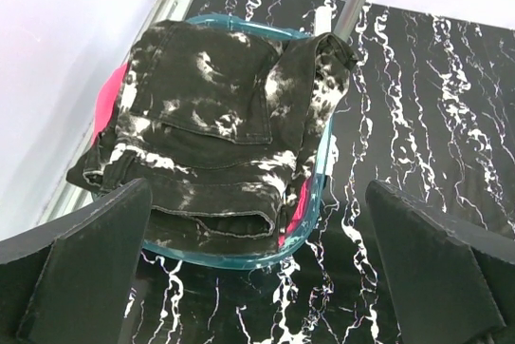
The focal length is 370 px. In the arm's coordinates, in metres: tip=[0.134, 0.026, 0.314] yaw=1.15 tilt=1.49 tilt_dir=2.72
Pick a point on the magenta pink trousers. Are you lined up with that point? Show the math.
Magenta pink trousers: at (112, 95)
Where the gripper would land, going straight down: (234, 325)
Error right in the picture ~ -0.159 m
Error up in the picture ~ 0.221 m
Picture right, in the arm's axes = (cos(yaw), sin(yaw)) = (cos(1.15), sin(1.15)) = (0.408, 0.913)
Picture up, in the arm's axes = (-sin(yaw), cos(yaw)) = (-0.913, 0.408)
Move = error right * picture right + error up * picture up = -0.159 * (0.408, 0.913) + 0.221 * (-0.913, 0.408) = (-0.267, -0.055) m
New position = tip + move = (0.134, 0.026) + (-0.267, -0.055) = (-0.133, -0.029) m
Length of the move = sqrt((-0.267)**2 + (-0.055)**2) = 0.273 m
Lined up (within 0.02 m)? 0.273 >= 0.02, so no
